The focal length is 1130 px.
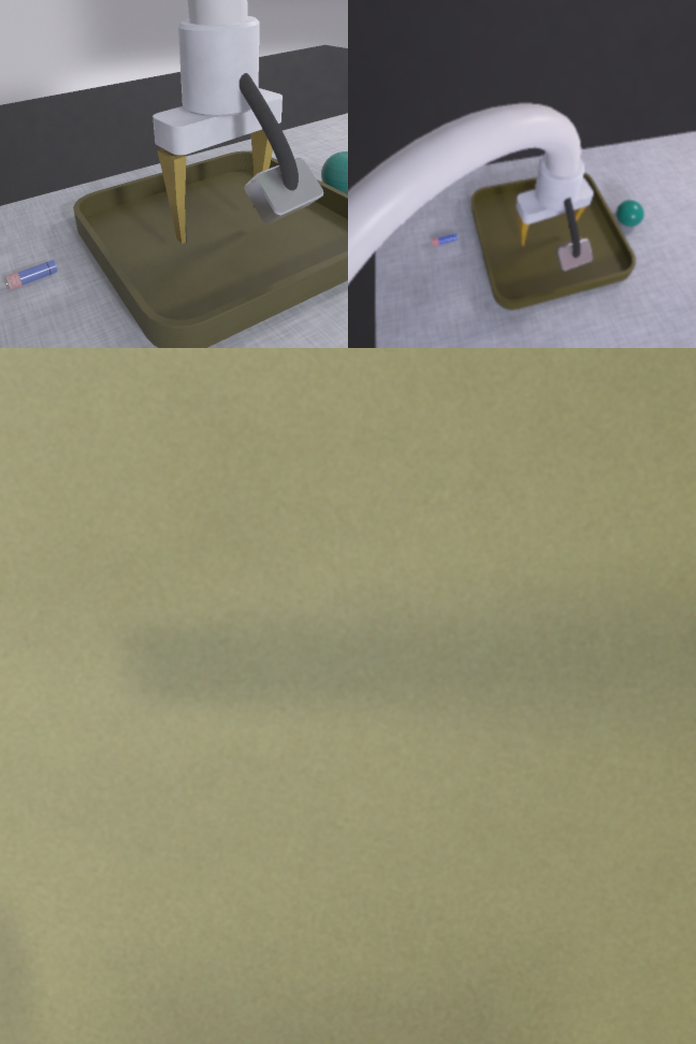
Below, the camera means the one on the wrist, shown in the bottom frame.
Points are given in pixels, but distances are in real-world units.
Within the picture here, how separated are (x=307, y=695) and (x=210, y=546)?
0.021 m

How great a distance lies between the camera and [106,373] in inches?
3.90

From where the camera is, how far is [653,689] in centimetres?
12.0

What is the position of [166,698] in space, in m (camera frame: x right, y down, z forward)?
(-0.020, 0.000, 0.125)

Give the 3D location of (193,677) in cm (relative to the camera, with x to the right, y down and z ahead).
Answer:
(-1.7, -0.2, 12.3)

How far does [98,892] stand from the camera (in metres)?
0.150

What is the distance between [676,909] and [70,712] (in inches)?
3.18

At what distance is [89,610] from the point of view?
0.117 m

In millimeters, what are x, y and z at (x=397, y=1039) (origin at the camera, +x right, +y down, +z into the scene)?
(8, 52, 172)

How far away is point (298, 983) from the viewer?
0.162 meters

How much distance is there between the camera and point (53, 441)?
0.341ft

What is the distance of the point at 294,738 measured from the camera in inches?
5.05

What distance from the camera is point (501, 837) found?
5.44 inches

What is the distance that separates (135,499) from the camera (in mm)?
108
